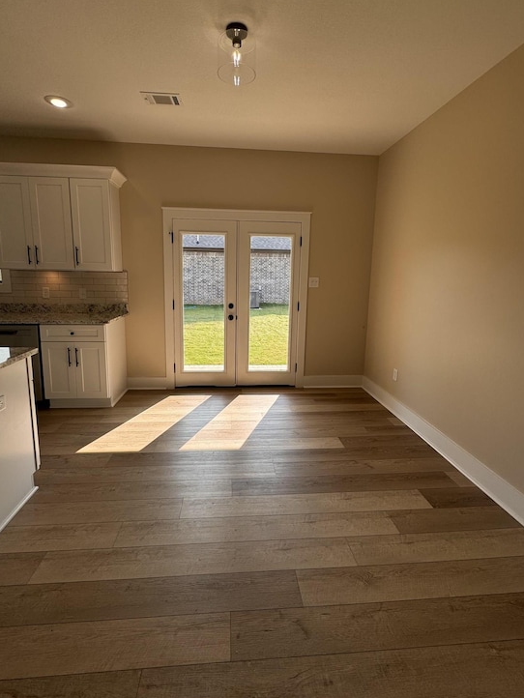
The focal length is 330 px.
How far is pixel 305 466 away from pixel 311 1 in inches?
111

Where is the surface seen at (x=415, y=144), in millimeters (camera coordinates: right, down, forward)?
(1442, -1940, 3028)

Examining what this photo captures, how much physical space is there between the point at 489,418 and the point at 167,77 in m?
3.29

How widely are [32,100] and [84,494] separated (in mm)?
3101

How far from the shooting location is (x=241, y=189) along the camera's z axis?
12.1 ft

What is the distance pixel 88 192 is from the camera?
10.5 ft

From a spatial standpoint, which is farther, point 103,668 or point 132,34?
point 132,34

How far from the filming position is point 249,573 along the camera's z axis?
5.51 ft

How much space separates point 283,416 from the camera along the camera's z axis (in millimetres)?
3415

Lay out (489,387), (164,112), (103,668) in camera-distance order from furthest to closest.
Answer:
1. (164,112)
2. (489,387)
3. (103,668)

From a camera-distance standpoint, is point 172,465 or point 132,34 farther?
point 172,465

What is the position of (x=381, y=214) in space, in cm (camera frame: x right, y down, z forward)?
(138, -158, 377)

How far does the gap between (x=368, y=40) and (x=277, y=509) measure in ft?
9.44

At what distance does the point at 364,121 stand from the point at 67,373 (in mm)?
3774

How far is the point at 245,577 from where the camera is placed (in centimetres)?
166

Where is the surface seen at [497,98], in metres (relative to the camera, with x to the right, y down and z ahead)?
(1.54, -1.65, 2.09)

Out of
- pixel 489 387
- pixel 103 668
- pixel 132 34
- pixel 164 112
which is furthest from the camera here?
pixel 164 112

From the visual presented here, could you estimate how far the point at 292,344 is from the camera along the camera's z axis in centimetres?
418

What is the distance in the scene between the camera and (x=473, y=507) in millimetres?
2203

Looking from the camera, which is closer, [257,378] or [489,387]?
[489,387]

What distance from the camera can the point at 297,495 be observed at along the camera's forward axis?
88.3 inches

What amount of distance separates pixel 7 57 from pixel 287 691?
3.65 m

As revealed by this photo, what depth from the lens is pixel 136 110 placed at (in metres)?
2.73
